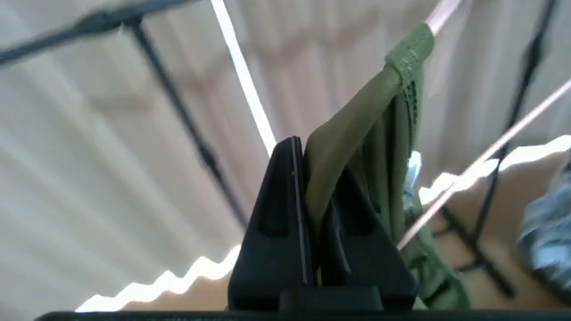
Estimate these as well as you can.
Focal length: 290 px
Question: Give me the depth of the surface at (x=504, y=262). Answer in cm.
Answer: About 102.5 cm.

Question: Quick one: depth of the surface at (x=93, y=50)? Answer in cm.
Answer: 60.1 cm, roughly.

Question: Looking at this photo, what's the depth of the surface at (x=467, y=148)? Answer in cm.
Answer: Estimated at 106.7 cm.

Question: Is the surface at (x=311, y=37) less than 110 cm from the camera?
Answer: yes

Question: How much distance lies between the surface at (x=504, y=262) and the surface at (x=93, y=50), point to point? Answer in cm.
Answer: approx 140.0 cm

Question: If I'm looking through this camera, how far away is the surface at (x=553, y=158)? Answer in cm.
Answer: About 124.0 cm from the camera.

Question: Is the surface at (x=42, y=73) more distant from the camera than 100 cm?
Answer: no

